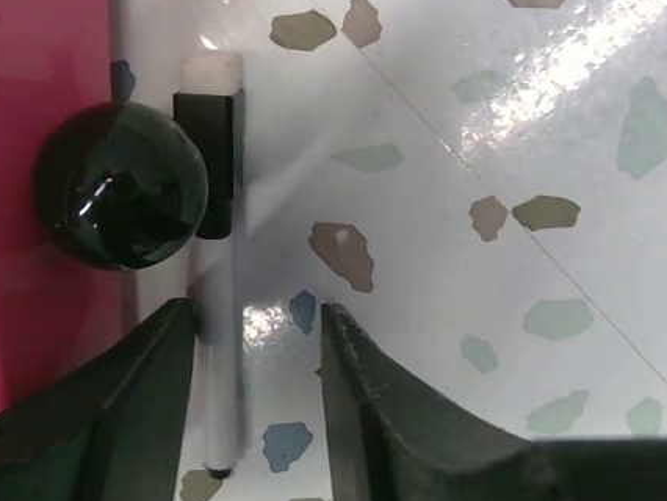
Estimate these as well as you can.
Is the surface at (19, 338) nearer to the point the photo was taken from than the surface at (85, 473)? (Y/N) N
Is the surface at (110, 198) farther from the camera than the surface at (96, 277), or is it the other way around? The surface at (96, 277)
Which sits further from the lens, the surface at (370, 442) or the surface at (606, 382)? The surface at (606, 382)
Is the surface at (238, 169) out past 60 mm from the camera? (Y/N) Y
